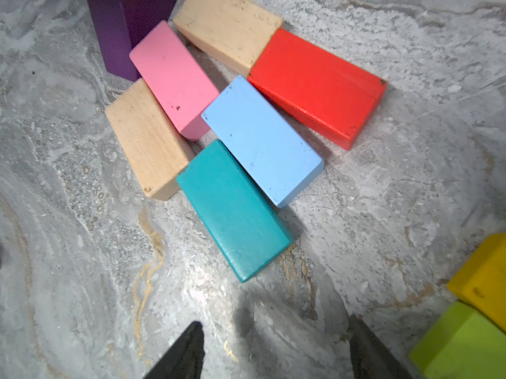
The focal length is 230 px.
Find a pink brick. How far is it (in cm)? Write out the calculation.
Location: (181, 85)
Edge pixels: (156, 97), (199, 66)
Size in pixels = √((199 − 156)² + (97 − 66)²) = 53 px
True size ≈ 2.8 cm
Depth = focal length × true size / size in pixels = 230 × 2.8 / 53 = 12.2 cm
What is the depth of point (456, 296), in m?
0.098
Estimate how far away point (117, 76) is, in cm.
14.9
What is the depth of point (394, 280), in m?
0.103
